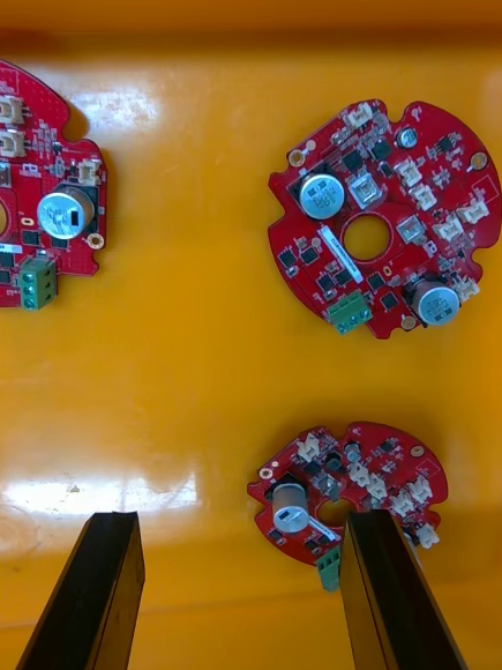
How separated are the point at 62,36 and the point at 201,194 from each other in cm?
7.2

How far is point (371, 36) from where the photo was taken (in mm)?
162

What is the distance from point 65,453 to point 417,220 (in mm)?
183

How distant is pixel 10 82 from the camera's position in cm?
14.6

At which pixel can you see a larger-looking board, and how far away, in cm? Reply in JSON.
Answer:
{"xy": [383, 220], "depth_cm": 17.8}

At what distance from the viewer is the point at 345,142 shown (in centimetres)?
16.7

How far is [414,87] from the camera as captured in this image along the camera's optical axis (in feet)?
0.56

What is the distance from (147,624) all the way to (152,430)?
4.27 inches

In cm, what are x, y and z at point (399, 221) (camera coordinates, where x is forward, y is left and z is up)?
(17.8, -5.9, 4.5)

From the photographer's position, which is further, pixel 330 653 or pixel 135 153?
pixel 330 653

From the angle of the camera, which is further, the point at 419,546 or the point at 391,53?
the point at 419,546

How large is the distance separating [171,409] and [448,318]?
0.404 feet

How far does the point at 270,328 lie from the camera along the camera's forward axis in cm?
19.8

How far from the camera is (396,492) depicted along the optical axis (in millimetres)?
218

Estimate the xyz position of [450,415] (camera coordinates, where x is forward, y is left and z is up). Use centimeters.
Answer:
(22.1, -9.6, -3.9)

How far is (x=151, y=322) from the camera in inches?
7.55

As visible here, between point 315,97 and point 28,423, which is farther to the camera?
point 28,423

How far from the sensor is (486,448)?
0.23m
